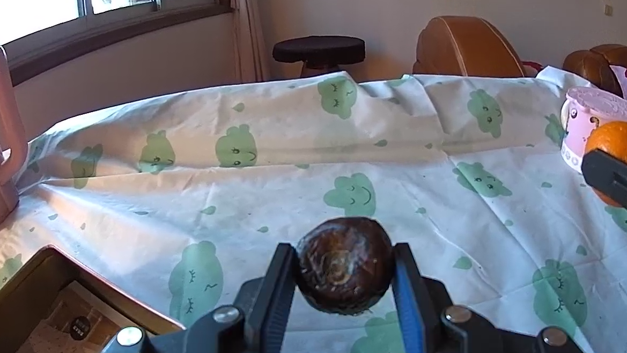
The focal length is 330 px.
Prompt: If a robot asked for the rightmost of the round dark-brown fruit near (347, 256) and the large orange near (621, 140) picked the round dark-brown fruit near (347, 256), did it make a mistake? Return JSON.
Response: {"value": "yes"}

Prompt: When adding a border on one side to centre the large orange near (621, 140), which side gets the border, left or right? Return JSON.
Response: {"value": "right"}

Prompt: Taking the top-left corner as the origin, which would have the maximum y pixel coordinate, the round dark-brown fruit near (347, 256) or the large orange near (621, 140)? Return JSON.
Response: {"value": "the round dark-brown fruit"}

